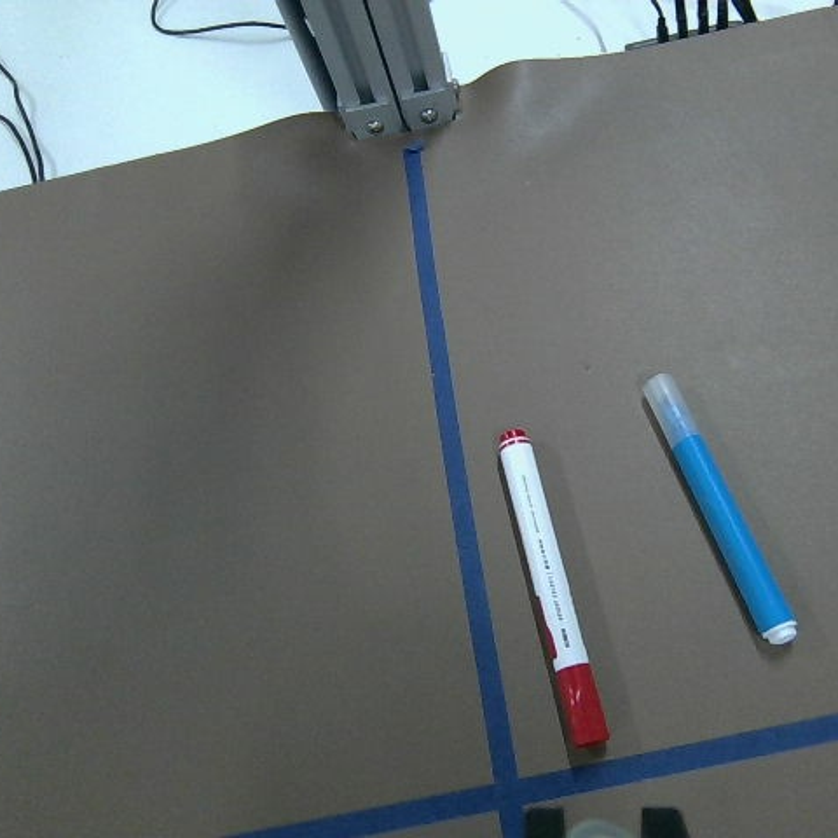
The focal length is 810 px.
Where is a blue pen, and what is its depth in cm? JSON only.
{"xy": [763, 597], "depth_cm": 34.7}
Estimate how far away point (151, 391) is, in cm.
44.4
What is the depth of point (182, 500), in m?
0.414
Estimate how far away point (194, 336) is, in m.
0.456
